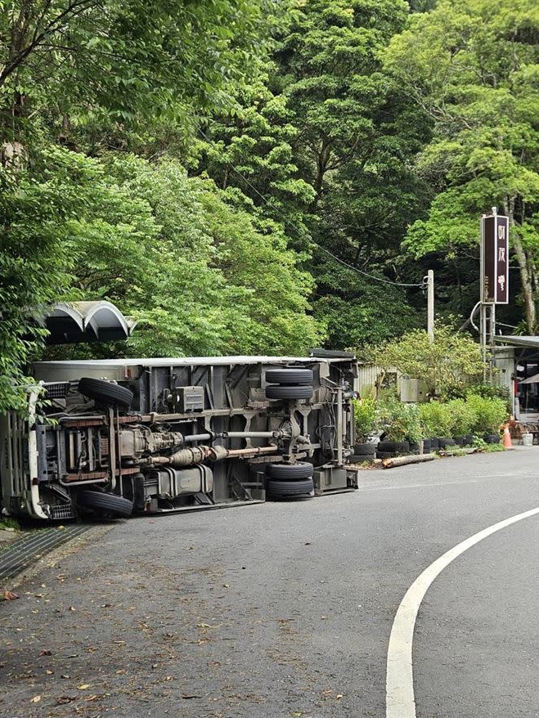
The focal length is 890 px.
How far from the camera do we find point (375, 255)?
143ft

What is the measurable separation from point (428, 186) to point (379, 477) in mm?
26238

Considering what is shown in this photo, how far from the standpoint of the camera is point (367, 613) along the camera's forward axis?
721cm

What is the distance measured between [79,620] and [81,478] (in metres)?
5.47

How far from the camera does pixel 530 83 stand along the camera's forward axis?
38.1m

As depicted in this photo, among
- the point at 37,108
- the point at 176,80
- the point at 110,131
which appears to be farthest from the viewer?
the point at 110,131

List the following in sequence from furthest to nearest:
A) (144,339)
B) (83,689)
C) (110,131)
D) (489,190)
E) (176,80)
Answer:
(489,190)
(110,131)
(144,339)
(176,80)
(83,689)

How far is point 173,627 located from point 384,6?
40.3 metres

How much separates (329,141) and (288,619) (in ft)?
120

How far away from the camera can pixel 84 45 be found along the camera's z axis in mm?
8764

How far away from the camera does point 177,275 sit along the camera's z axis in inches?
803

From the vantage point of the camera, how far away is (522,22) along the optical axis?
38.0 meters

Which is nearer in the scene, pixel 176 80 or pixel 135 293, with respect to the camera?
pixel 176 80

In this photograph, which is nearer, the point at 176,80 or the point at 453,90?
the point at 176,80

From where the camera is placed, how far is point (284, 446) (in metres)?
15.3

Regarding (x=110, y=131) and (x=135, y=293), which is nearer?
(x=135, y=293)

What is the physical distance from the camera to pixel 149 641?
21.5ft

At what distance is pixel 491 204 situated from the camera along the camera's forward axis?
129 feet

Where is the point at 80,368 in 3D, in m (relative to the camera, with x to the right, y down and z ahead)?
(-2.88, 0.15, 13.57)

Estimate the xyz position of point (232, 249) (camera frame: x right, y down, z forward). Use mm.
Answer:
(-1114, -3333, 27019)

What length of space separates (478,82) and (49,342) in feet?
98.5

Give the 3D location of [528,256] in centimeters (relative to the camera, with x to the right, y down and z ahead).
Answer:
(1174, -464, 4005)

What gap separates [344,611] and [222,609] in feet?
3.40
